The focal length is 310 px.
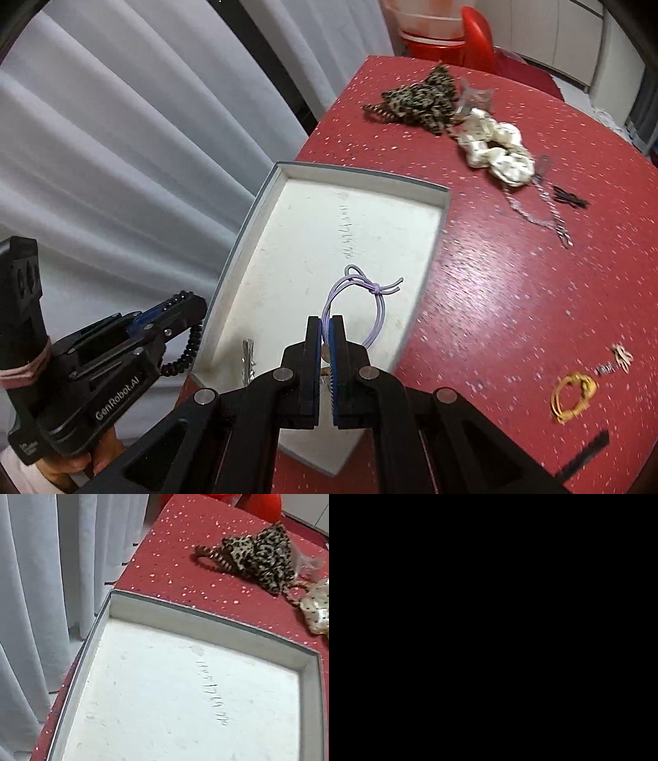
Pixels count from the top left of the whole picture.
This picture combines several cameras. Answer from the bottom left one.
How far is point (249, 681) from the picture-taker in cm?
27.9

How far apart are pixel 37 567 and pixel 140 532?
2.498ft

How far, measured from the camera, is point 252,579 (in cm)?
37.9

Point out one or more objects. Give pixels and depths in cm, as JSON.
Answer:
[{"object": "shallow white tray", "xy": [159, 690], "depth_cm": 25.5}]

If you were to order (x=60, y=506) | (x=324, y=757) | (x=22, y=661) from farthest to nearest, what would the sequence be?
(x=60, y=506) > (x=22, y=661) > (x=324, y=757)

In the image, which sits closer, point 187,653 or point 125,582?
point 187,653

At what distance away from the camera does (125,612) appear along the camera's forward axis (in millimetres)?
287

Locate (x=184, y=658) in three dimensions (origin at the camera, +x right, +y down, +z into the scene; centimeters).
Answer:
(1.8, 2.8, 27.9)

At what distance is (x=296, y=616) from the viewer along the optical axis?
356mm

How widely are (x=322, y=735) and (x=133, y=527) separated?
94.8 centimetres

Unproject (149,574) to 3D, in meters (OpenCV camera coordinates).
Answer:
(-0.016, -0.060, 0.345)

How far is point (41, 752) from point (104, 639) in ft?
0.377

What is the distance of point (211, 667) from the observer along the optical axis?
279 mm

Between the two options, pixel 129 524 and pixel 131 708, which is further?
pixel 129 524

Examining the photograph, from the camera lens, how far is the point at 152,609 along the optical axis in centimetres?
27.9

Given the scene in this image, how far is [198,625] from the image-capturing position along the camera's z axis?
285 millimetres

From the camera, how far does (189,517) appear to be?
1.457ft

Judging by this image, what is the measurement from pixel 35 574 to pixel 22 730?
1.002 ft
